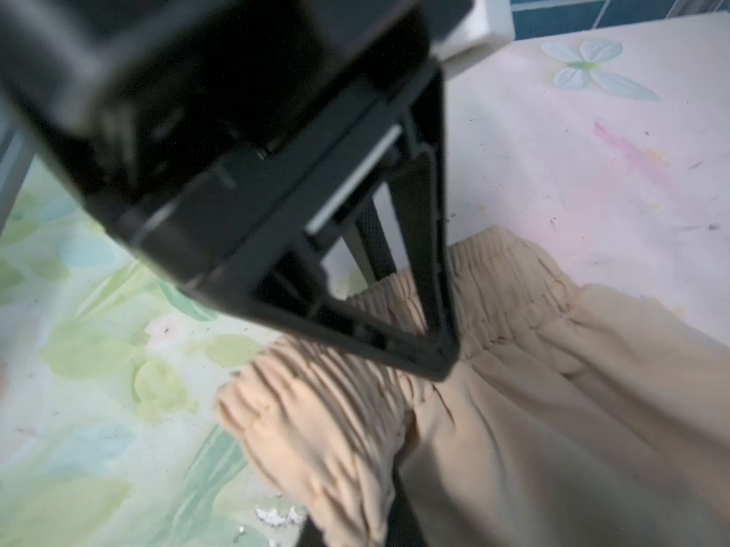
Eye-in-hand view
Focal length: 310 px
Prompt: Find which of the spot at pixel (664, 438) and the spot at pixel (649, 284) lies farther from the camera.
Response: spot at pixel (649, 284)

Prompt: Find which of the spot at pixel (70, 484) and the spot at pixel (528, 135) lies farther from the camera.
Response: spot at pixel (528, 135)

Prompt: Find which of the spot at pixel (690, 151) and the spot at pixel (68, 347) lies farther from the camera.
Response: spot at pixel (690, 151)

Prompt: How far is it from the spot at pixel (664, 438) over to the spot at pixel (649, 284) (centimeters)? Number only.
Response: 8.5

Prompt: Tell me the distance from the viewpoint to the spot at pixel (538, 100). I need it in centimeters. Number only.
Response: 28.0

